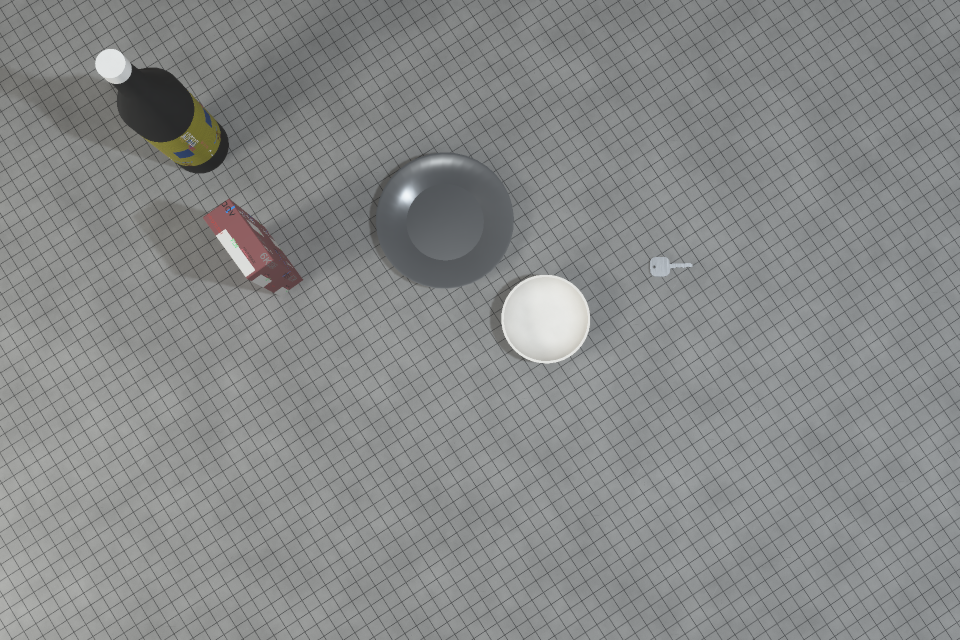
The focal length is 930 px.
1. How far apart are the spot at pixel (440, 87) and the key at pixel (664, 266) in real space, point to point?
Best guess: 0.38 m.
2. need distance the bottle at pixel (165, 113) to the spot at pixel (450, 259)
roughly 0.39 m
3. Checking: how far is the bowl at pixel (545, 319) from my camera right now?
1.20 m or so.
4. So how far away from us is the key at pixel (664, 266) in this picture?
It's about 1.21 m away.
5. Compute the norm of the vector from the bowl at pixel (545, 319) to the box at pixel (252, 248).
The distance is about 0.39 m.
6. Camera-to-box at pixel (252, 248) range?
Close to 1.03 m.
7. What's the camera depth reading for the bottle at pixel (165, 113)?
Roughly 1.02 m.
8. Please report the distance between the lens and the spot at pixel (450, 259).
Its depth is about 1.21 m.
